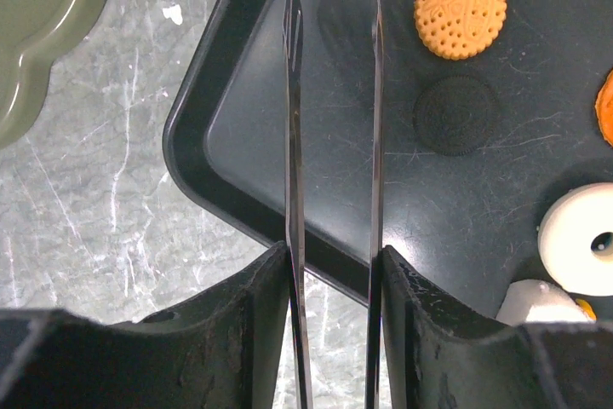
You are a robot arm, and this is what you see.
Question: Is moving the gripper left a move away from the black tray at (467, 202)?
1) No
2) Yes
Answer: 2

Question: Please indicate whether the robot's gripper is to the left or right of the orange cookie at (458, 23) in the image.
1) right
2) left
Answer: 2

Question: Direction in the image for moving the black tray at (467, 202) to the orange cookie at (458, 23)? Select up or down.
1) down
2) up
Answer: 2

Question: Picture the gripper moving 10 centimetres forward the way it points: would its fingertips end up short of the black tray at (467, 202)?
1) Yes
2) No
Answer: 2

